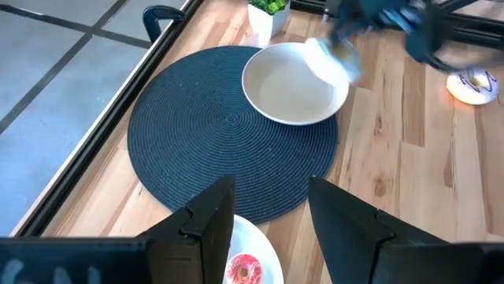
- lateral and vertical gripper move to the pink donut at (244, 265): Left by 24 mm and down by 213 mm.
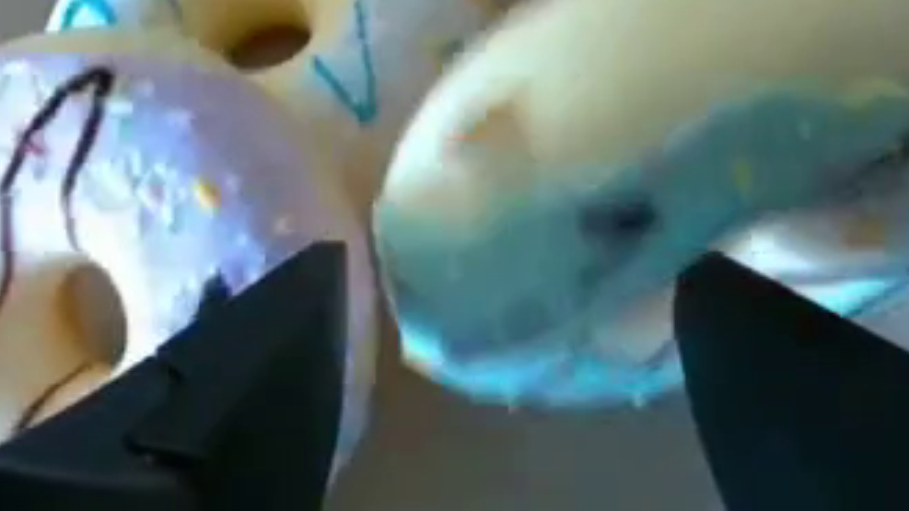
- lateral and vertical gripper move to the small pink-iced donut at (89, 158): Left by 58 mm and up by 13 mm.
